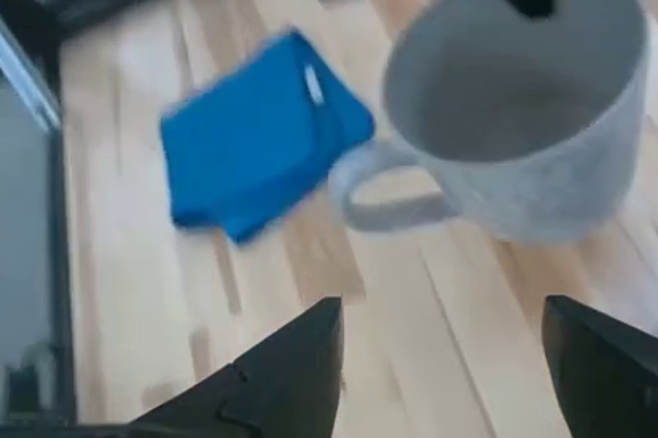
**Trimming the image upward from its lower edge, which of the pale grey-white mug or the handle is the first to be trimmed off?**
the handle

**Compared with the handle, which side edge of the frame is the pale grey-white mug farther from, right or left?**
left

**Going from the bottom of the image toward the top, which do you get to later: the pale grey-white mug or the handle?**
the pale grey-white mug

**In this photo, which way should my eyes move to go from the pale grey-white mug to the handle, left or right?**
left

